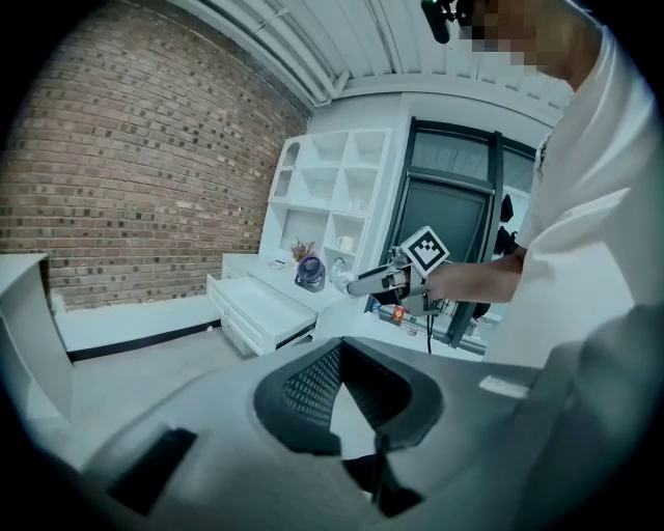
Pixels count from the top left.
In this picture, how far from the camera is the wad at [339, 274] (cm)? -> 30.4
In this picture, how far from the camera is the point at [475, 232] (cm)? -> 118.0
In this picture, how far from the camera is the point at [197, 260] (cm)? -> 106.2
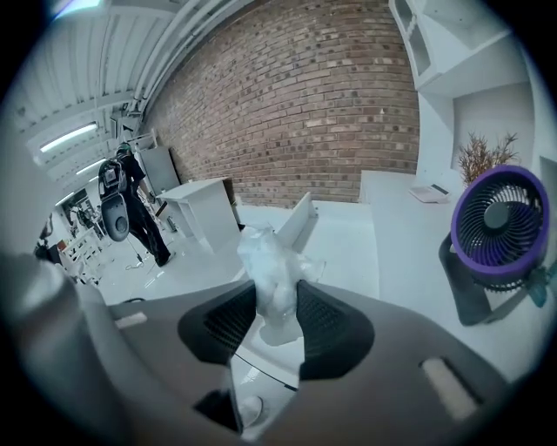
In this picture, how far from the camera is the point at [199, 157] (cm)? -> 158.7
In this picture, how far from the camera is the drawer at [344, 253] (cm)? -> 37.9
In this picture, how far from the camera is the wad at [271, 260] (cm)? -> 10.3
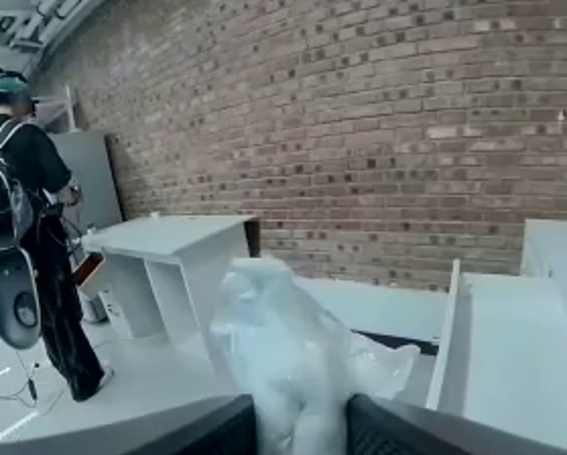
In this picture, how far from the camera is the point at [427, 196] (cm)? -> 127.5
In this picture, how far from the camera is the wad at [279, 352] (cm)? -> 9.9
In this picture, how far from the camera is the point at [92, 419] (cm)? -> 127.9
